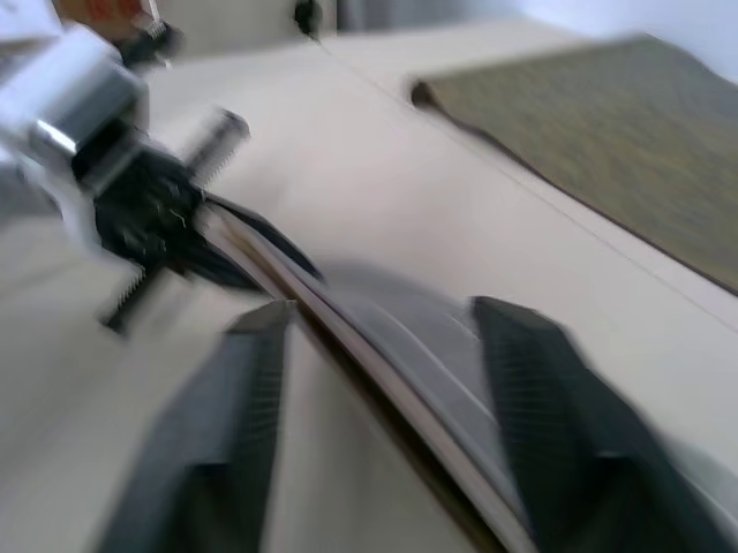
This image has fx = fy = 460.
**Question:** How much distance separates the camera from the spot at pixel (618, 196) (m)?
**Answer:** About 0.346 metres.

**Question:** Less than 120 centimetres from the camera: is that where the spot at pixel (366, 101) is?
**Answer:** yes

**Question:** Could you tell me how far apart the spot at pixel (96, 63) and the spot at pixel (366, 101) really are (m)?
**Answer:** My estimate is 0.379 metres.

